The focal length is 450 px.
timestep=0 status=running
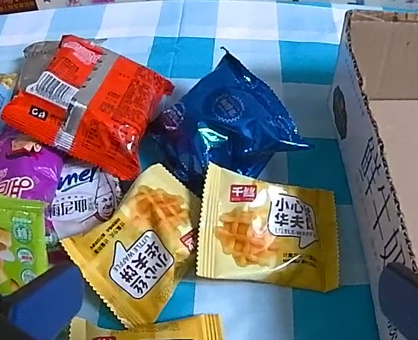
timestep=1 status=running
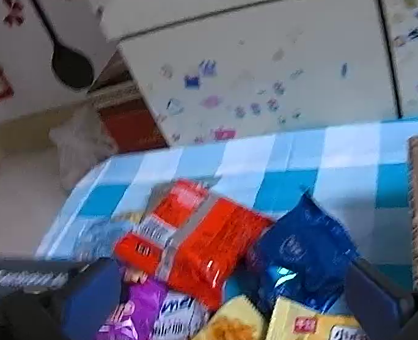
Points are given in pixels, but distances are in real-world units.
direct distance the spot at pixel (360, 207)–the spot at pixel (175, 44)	23.6 centimetres.
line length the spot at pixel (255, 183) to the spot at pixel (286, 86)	10.0 centimetres.
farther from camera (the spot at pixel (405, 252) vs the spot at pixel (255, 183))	The spot at pixel (255, 183).
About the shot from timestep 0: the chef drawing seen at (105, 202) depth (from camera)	27.7 centimetres.
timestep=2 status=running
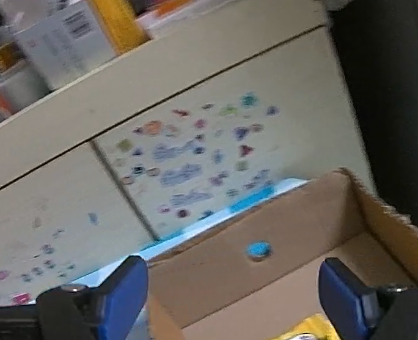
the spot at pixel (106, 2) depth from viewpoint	41.0 centimetres.
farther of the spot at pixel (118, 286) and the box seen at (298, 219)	The box seen at (298, 219).
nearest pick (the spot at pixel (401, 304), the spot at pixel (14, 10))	The spot at pixel (401, 304).
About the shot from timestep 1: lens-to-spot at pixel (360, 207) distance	36.0 centimetres.
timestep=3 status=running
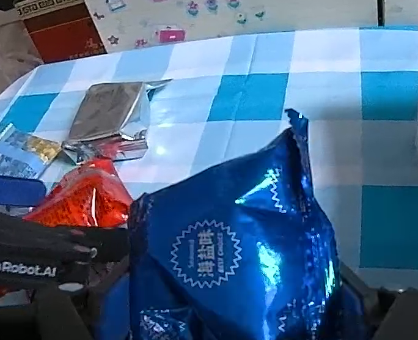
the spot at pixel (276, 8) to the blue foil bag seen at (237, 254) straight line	30.7 centimetres.
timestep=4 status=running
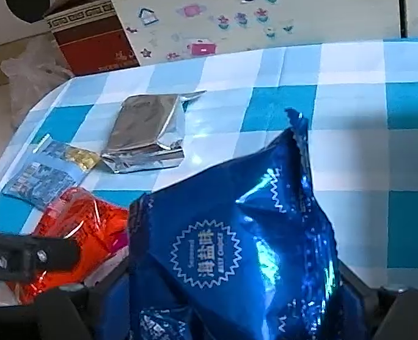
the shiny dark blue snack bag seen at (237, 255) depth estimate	11.3 centimetres.
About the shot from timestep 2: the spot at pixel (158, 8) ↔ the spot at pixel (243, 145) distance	16.7 centimetres.
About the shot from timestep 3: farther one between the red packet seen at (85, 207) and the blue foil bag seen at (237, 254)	The red packet.
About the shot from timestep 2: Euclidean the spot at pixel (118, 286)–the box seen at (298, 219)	27.0 centimetres.
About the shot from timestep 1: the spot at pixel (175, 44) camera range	43.9 centimetres.
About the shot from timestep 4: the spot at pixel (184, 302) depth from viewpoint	11.2 centimetres.
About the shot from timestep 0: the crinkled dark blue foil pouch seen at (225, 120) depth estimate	26.6 centimetres.
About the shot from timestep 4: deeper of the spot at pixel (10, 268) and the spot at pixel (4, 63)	The spot at pixel (4, 63).
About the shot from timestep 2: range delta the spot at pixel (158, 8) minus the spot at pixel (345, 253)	6.4 centimetres.
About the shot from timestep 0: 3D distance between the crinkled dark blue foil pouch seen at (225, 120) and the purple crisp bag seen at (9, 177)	13.5 centimetres.
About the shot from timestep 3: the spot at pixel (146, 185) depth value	30.2 centimetres.
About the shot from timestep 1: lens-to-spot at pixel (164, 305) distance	34.2 centimetres.
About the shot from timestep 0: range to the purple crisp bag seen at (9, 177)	25.8 centimetres.
